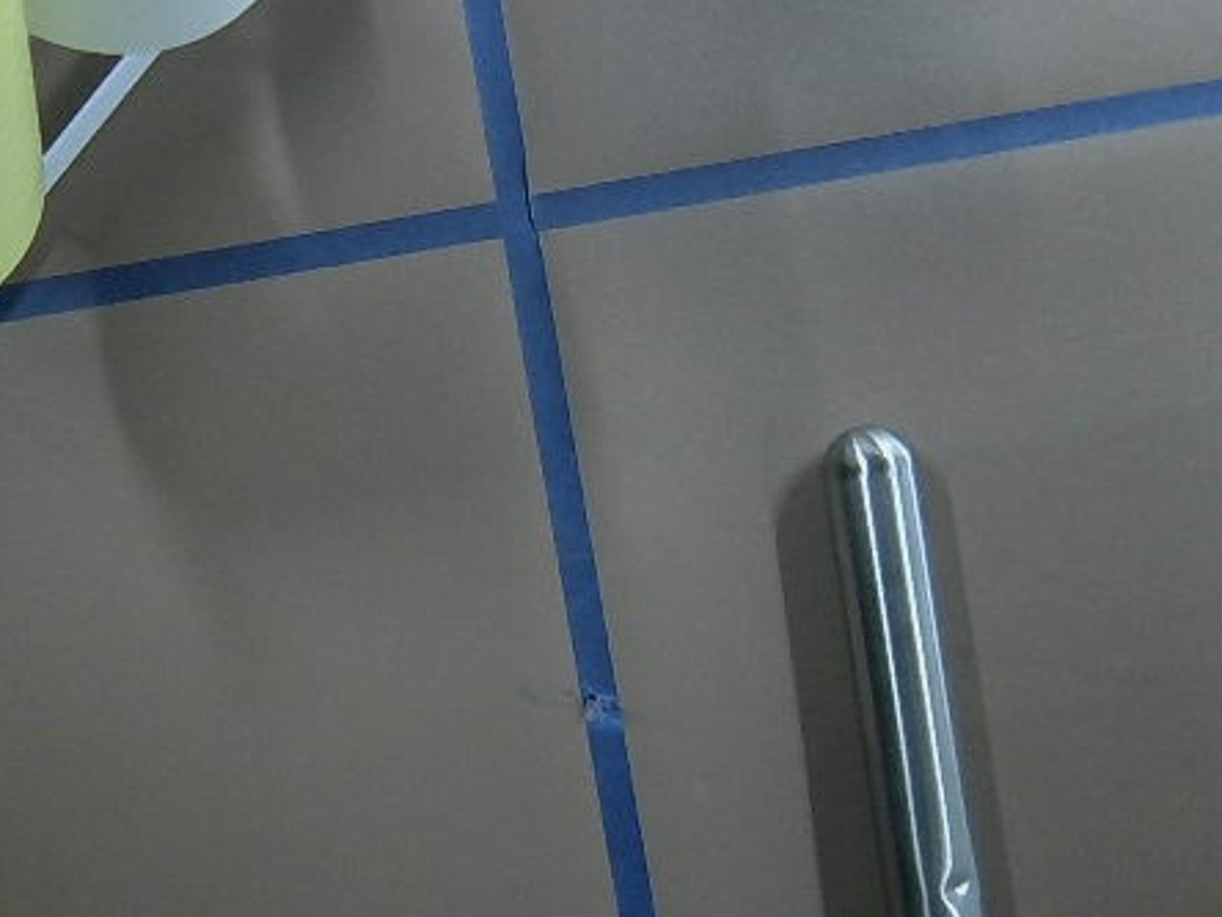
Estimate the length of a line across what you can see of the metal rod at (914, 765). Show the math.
True size ≈ 2.0 cm
Edges: (880, 771), (959, 758)
Apparent size = √((959 - 880)² + (771 - 758)²) = 80 px
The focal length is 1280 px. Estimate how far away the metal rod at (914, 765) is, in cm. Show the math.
Depth = focal length · true size / apparent size = 1280 · 2.0 / 80 = 32.0 cm
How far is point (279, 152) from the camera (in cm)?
34.0
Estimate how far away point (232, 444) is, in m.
0.341
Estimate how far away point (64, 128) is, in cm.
33.5
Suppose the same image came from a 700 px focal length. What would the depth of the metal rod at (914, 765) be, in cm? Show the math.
Depth = focal length · true size / apparent size = 700 · 2.0 / 80 = 17.5 cm
